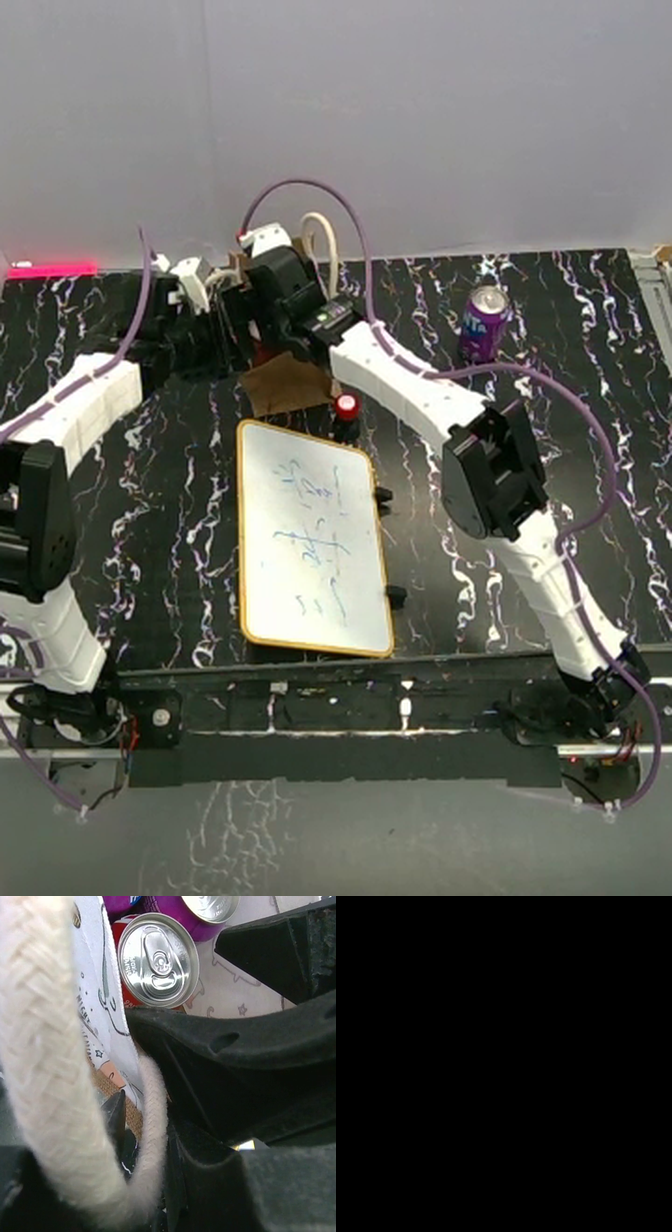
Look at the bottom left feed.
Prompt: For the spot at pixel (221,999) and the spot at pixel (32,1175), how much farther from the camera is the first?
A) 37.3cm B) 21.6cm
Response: B)

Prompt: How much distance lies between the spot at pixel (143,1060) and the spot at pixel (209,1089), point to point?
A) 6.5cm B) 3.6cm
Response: B)

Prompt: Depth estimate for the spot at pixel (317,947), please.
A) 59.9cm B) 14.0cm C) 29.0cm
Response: B)

